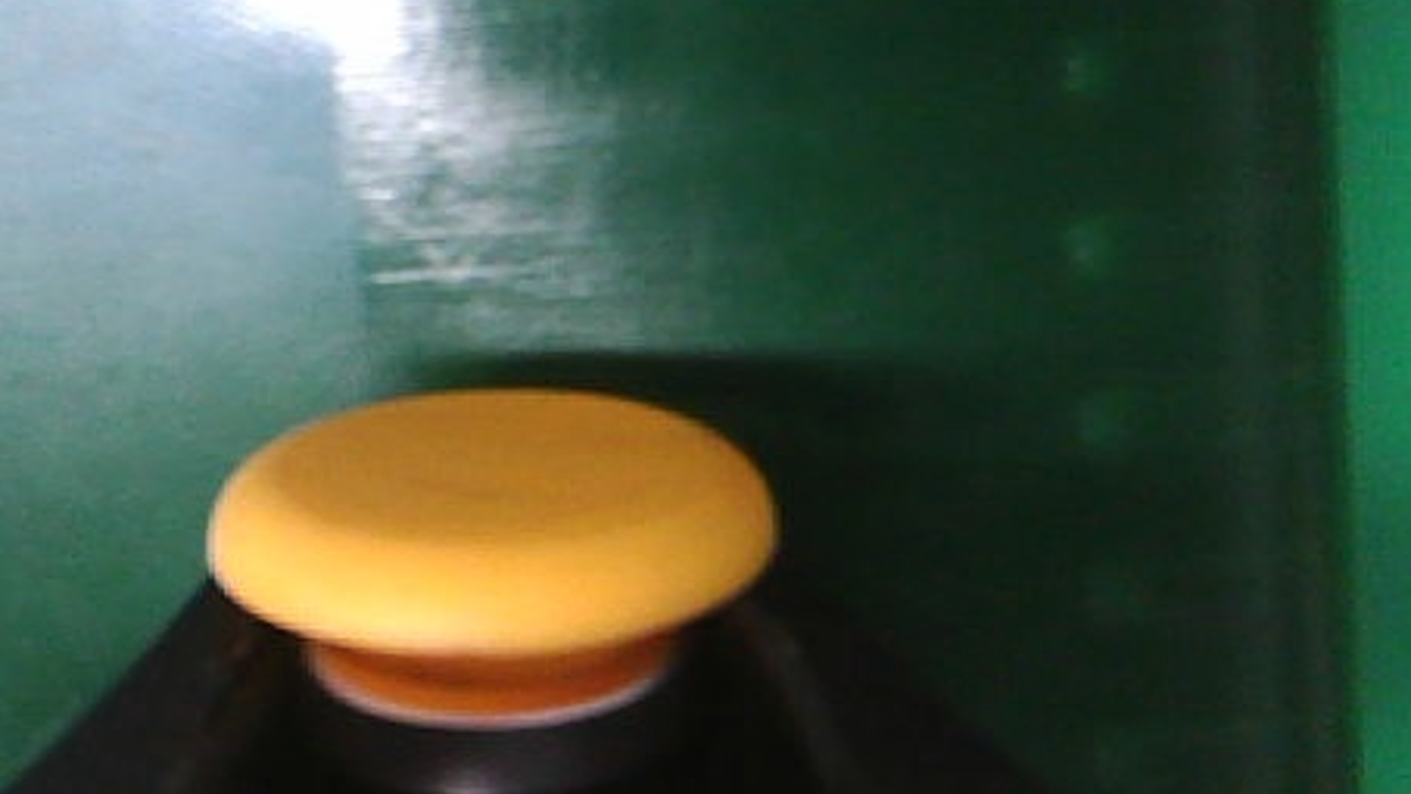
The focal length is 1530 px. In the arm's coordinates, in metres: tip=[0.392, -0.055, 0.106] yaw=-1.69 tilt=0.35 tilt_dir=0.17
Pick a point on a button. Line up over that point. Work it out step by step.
Button: pixel (490, 521)
Going straight down, the gripper lands at: (524, 640)
Gap right in the picture ≈ 0.000 m
Gap up in the picture ≈ 0.014 m
Picture right, in the arm's axes = (cos(yaw), sin(yaw)) = (cos(-1.69), sin(-1.69)) = (-0.119, -0.993)
Picture up, in the arm's axes = (-sin(yaw), cos(yaw)) = (0.993, -0.119)
Move = gap right * picture right + gap up * picture up = 0.000 * (-0.119, -0.993) + 0.014 * (0.993, -0.119) = (0.014, -0.002) m
Target = tip + move = (0.392, -0.055) + (0.014, -0.002) = (0.406, -0.057) m
Length of the move = sqrt(0.014^2 + (-0.002)^2) = 0.014 m
Lined up to begin with (within 0.02 m)? 0.014 < 0.02, so yes
